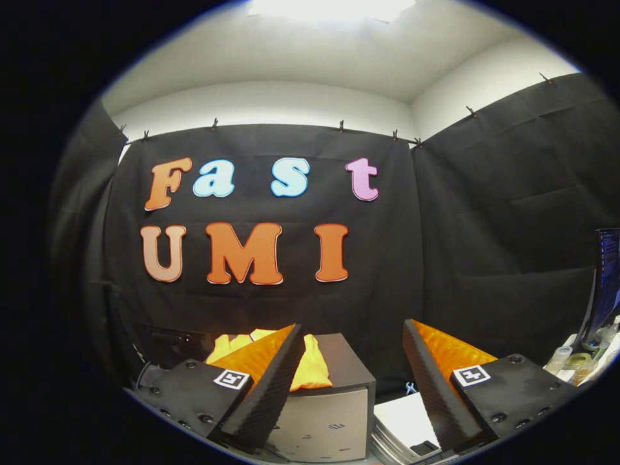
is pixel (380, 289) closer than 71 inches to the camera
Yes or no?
yes
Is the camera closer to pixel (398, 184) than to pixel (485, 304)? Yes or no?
no
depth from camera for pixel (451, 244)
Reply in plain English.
The depth at pixel (451, 244) is 36.2 inches.
